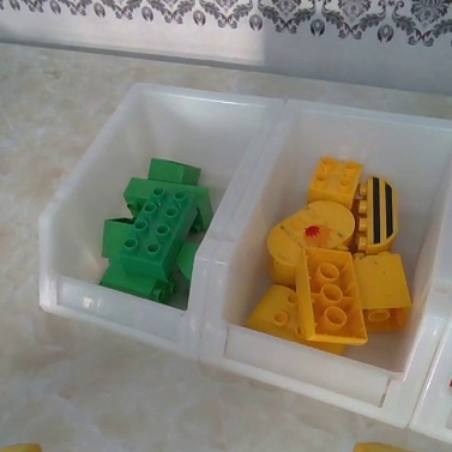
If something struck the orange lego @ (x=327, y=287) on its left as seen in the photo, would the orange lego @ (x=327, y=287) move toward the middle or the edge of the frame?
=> The edge
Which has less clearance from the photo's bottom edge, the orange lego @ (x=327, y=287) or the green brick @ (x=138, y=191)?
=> The orange lego
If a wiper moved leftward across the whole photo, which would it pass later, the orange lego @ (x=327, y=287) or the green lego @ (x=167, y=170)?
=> The green lego
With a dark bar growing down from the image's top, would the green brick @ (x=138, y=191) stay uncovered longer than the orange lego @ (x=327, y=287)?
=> No
